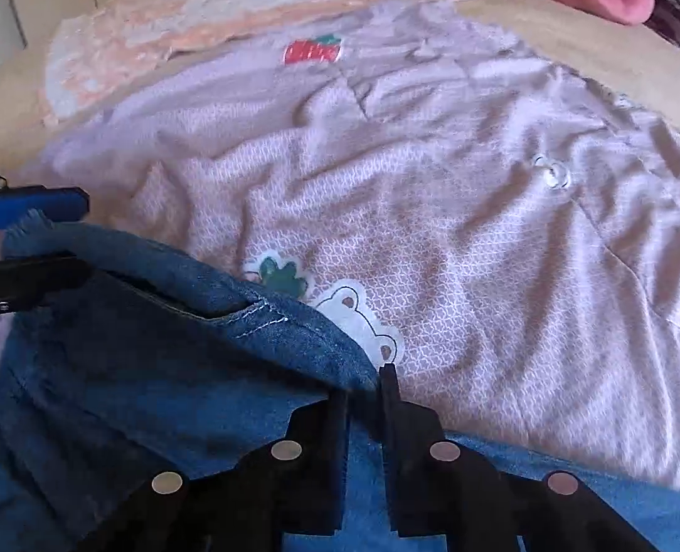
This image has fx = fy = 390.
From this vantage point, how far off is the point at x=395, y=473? about 7.2 centimeters
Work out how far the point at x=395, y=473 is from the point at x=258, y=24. about 55.7 centimeters
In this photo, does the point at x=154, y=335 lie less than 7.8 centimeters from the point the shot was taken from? no
